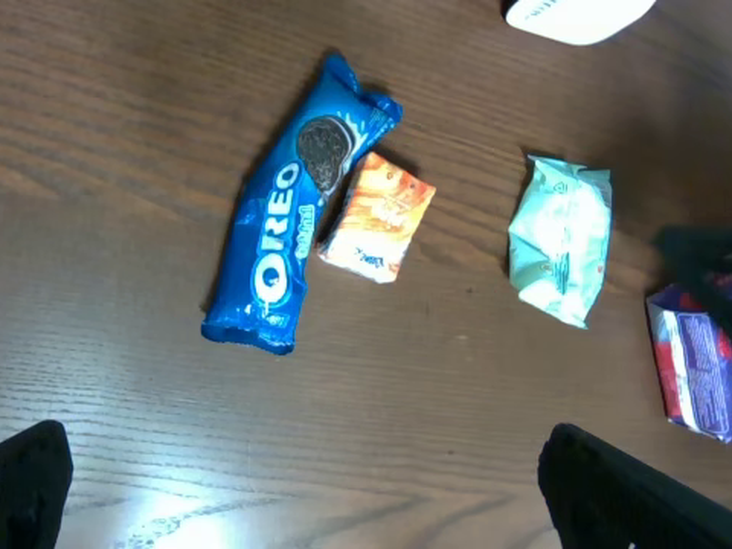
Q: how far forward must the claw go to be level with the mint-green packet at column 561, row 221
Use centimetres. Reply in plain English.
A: The mint-green packet at column 561, row 221: 27.1 centimetres.
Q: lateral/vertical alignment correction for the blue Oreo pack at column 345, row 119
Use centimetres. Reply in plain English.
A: 2.6 centimetres to the right and 2.4 centimetres up.
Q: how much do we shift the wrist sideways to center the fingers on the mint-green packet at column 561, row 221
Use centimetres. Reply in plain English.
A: That's 18.9 centimetres to the right.
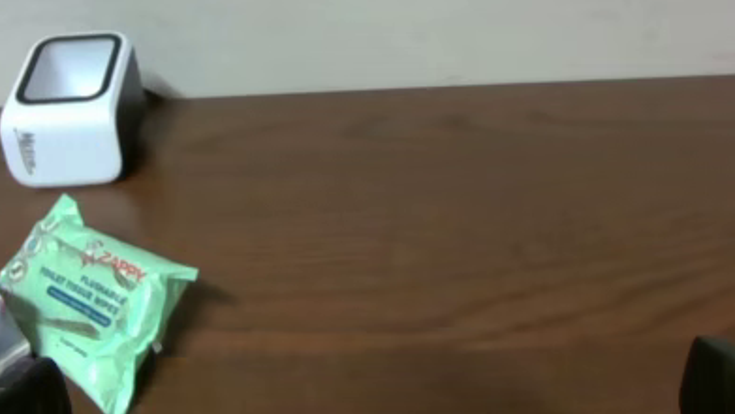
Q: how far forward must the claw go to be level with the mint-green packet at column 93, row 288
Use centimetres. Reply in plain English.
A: The mint-green packet at column 93, row 288: 18.7 centimetres.
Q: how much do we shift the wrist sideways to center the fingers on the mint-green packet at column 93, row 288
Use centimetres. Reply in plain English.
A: That's 13.8 centimetres to the left.
